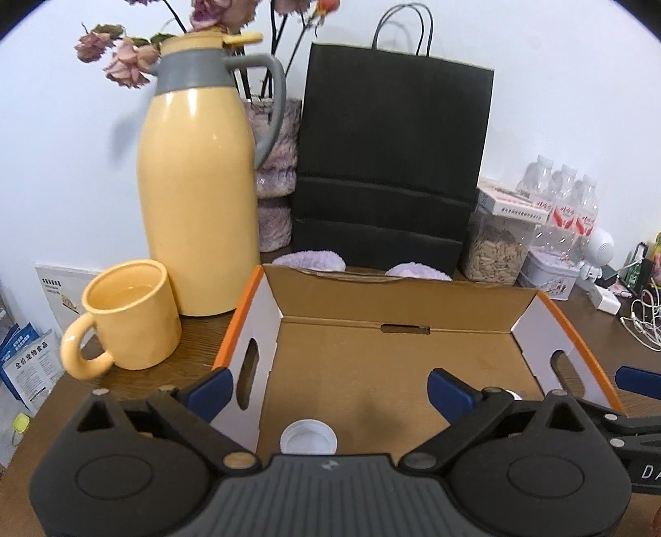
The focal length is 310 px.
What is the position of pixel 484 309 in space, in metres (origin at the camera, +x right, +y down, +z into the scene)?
(0.178, 0.012, 0.324)

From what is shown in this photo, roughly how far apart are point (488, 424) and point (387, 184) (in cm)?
38.0

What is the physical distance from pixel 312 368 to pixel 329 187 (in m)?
0.254

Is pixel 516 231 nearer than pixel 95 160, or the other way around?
pixel 516 231

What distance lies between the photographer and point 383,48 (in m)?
0.364

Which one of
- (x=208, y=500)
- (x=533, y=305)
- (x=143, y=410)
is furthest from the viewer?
(x=533, y=305)

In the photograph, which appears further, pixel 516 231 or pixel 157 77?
pixel 516 231

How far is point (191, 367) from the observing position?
0.893 feet

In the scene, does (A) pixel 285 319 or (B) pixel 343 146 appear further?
(B) pixel 343 146

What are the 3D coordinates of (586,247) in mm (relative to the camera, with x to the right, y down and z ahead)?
(522, -105, 461)

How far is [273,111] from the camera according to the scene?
25.3 centimetres

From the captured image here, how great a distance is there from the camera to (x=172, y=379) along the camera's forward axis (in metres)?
0.257

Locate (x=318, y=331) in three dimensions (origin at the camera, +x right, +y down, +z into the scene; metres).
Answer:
(-0.013, 0.035, 0.327)

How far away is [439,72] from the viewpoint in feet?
0.978

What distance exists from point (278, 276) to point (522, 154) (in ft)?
1.565

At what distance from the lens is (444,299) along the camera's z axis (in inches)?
12.50

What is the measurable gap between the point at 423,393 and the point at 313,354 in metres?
0.113

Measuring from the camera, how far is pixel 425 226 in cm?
41.9

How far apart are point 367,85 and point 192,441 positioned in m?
0.415

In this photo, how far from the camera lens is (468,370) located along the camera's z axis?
0.965 ft

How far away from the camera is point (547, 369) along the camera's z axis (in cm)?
26.6

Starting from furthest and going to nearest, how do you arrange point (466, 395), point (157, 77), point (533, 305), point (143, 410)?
point (533, 305) → point (157, 77) → point (466, 395) → point (143, 410)

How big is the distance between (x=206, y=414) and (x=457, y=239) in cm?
41.1
